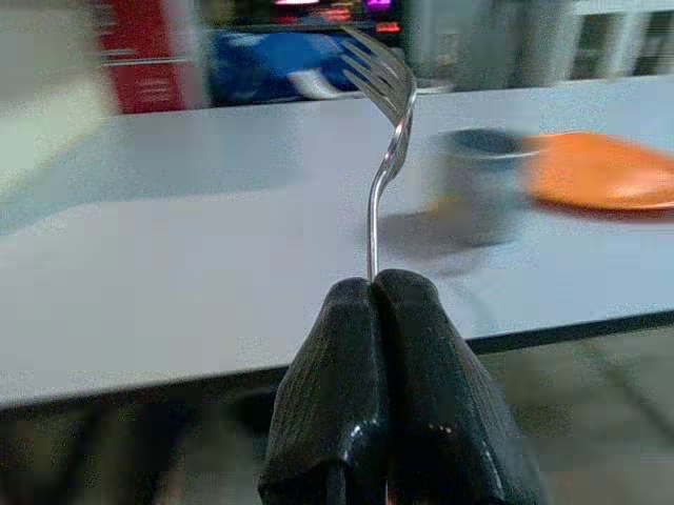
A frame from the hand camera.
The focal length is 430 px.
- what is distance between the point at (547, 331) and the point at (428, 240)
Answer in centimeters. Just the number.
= 12.3
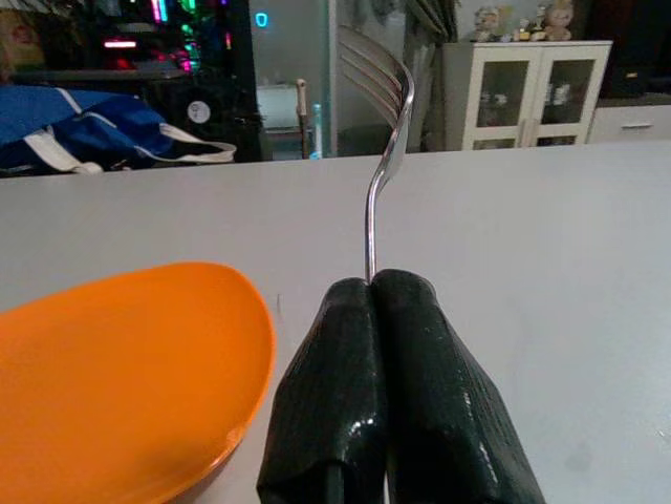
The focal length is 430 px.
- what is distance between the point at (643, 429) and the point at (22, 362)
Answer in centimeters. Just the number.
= 33.9
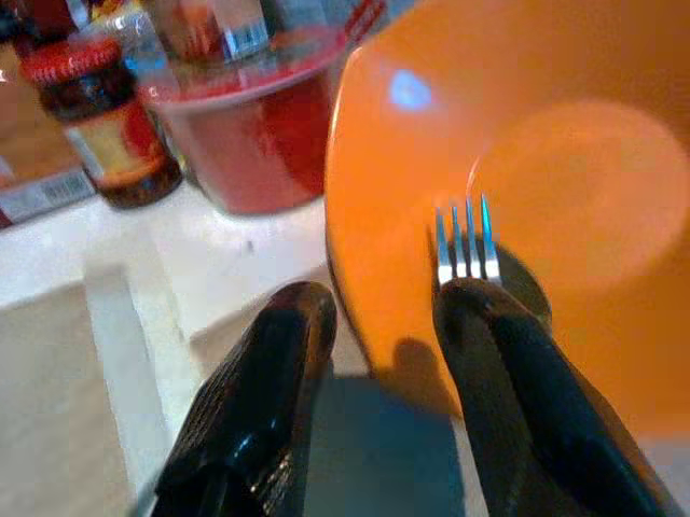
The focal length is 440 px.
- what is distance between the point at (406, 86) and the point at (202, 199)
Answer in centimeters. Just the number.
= 19.3
